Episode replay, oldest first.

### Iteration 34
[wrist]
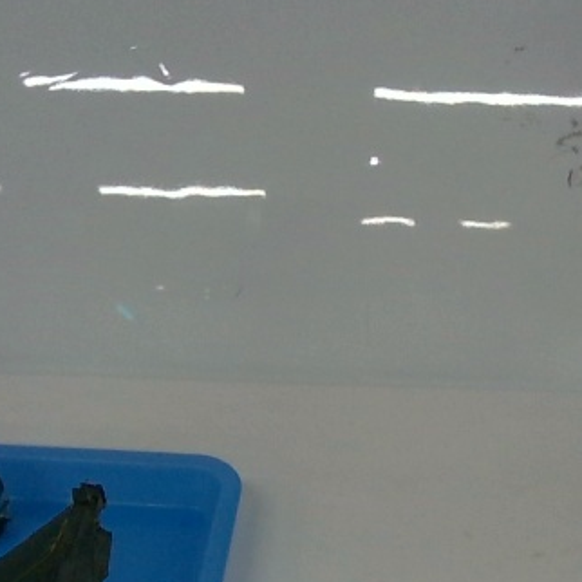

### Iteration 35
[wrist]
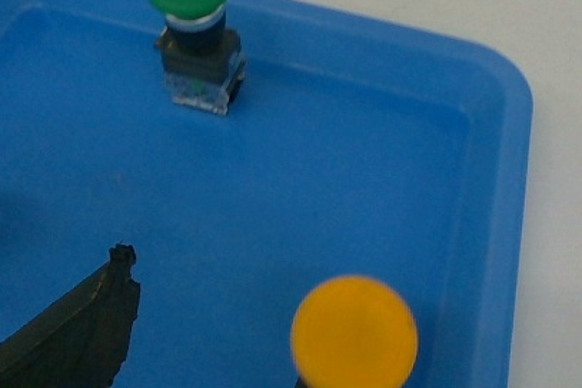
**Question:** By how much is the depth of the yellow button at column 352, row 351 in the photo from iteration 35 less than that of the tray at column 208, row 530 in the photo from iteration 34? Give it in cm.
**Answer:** 26.8 centimeters

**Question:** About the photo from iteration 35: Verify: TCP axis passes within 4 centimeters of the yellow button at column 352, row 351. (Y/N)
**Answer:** N

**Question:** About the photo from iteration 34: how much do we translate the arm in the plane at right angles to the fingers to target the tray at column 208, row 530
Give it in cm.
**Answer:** 9.2 centimeters left, 23.7 centimeters down

